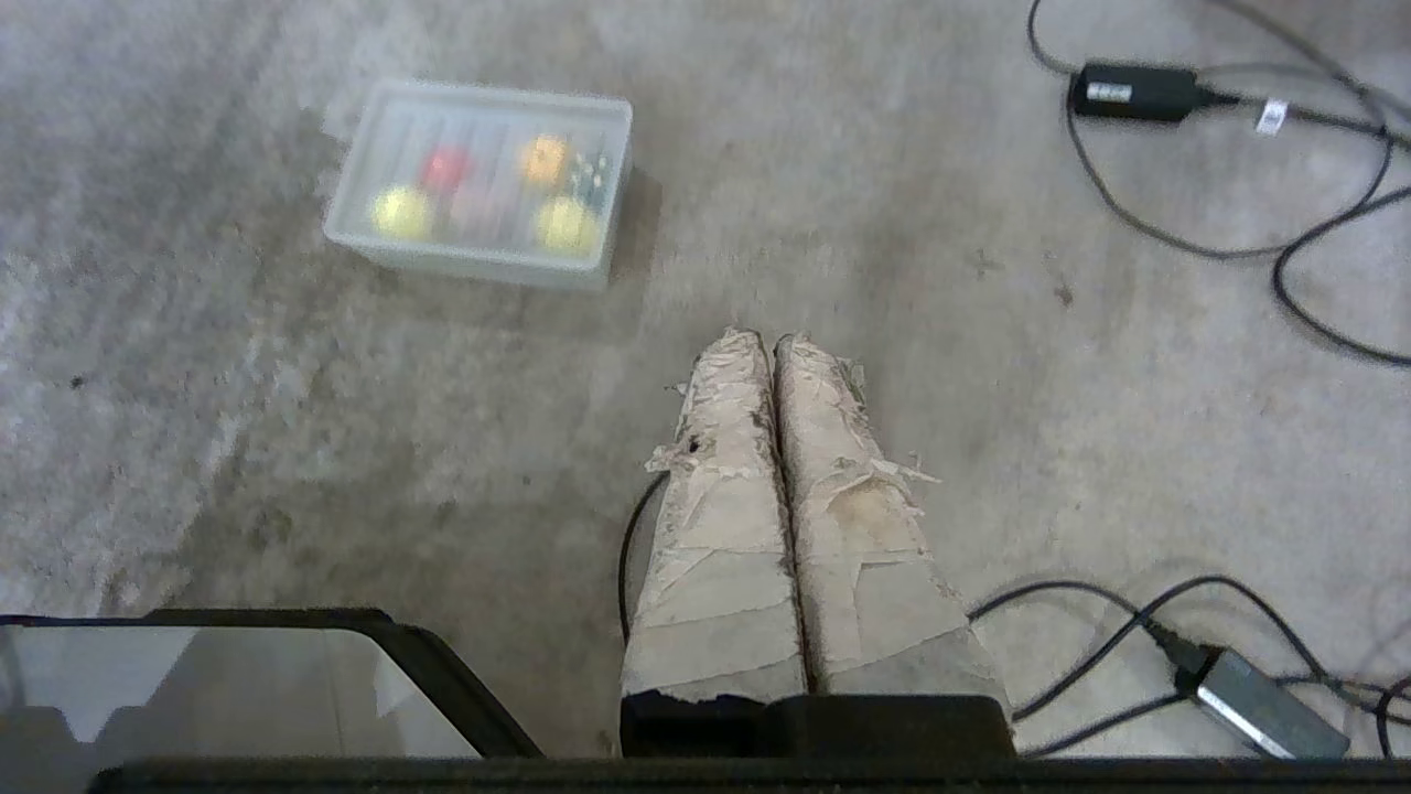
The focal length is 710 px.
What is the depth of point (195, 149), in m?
0.781
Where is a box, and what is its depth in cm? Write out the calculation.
Location: (485, 97)
Opposite edges: (343, 169), (622, 196)
Size in the image = sqrt((622 - 343)^2 + (196 - 169)^2) = 280 px
True size ≈ 27.6 cm
Depth = focal length * true size / size in the image = 710 * 27.6 / 280 = 70.0 cm
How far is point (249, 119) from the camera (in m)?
0.788
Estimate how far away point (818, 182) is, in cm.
73.2
